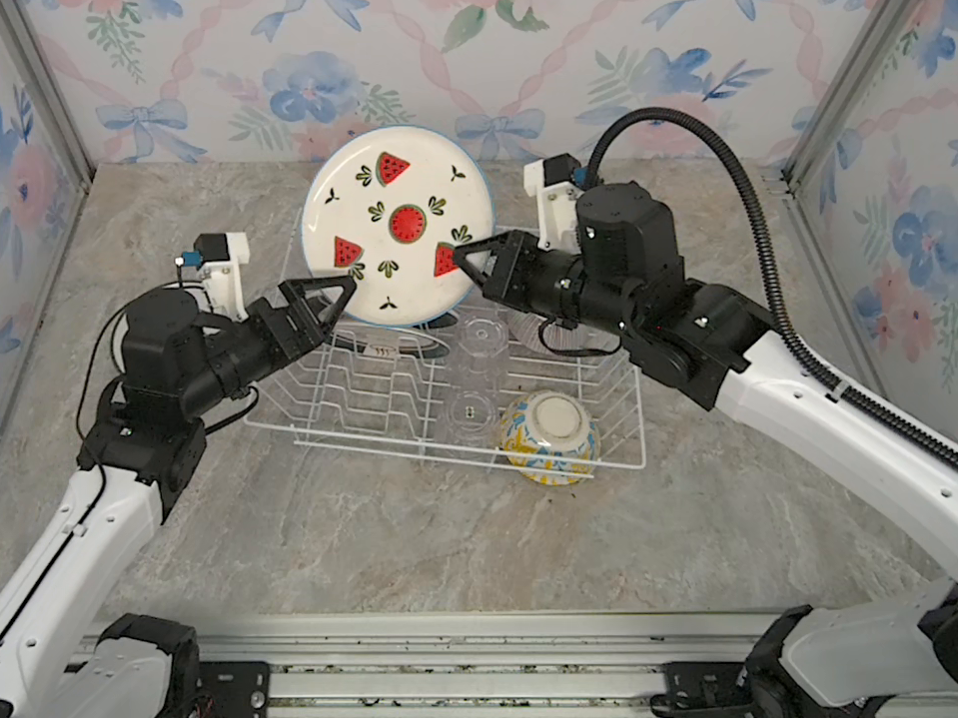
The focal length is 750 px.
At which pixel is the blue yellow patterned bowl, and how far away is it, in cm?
(544, 421), 87.1 cm
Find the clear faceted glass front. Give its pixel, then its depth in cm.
(480, 378), 93.8 cm
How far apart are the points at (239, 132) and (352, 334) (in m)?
0.44
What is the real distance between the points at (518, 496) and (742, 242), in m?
0.55
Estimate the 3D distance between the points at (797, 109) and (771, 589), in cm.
71.8
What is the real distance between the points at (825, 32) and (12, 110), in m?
1.16
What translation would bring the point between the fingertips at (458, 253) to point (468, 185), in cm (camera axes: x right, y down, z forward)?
1.0, -6.7, 0.0
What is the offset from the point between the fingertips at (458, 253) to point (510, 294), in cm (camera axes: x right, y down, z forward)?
3.8, 3.5, -9.8
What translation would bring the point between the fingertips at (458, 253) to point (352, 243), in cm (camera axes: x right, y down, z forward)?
-10.7, -1.0, 3.1
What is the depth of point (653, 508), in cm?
88.3
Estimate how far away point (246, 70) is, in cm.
111.4
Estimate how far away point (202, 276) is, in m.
0.71
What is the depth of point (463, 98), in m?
1.16
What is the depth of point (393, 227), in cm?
76.0
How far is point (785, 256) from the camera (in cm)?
112.2
